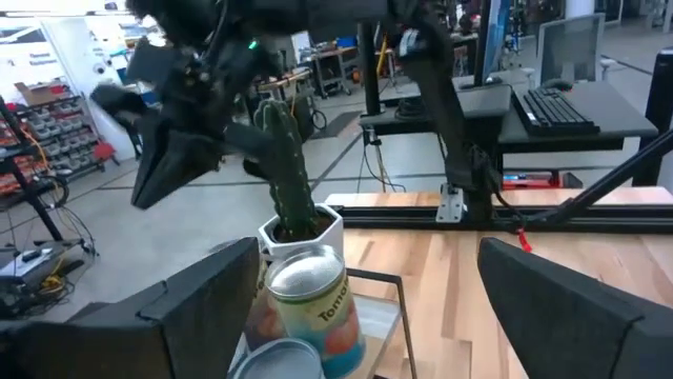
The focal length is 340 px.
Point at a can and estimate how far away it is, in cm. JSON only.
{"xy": [307, 278], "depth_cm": 27.2}
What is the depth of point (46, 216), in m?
2.94
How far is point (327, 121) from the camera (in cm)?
534.5
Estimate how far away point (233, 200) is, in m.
3.46
